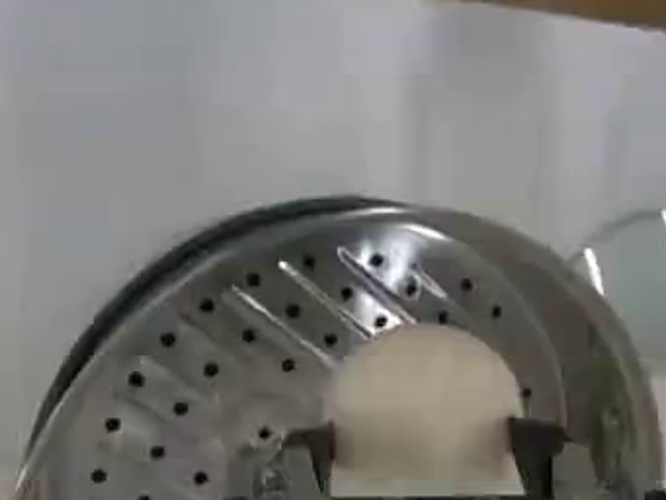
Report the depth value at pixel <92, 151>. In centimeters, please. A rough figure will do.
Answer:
42 centimeters
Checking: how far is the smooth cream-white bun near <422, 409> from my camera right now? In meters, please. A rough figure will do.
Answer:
0.19 meters
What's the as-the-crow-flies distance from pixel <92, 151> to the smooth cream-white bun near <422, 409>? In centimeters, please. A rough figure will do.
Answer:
31 centimeters
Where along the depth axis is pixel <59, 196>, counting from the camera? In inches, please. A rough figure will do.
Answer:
17 inches
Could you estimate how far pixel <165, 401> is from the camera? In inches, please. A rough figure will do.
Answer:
12 inches
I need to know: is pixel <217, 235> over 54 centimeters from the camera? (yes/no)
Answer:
No
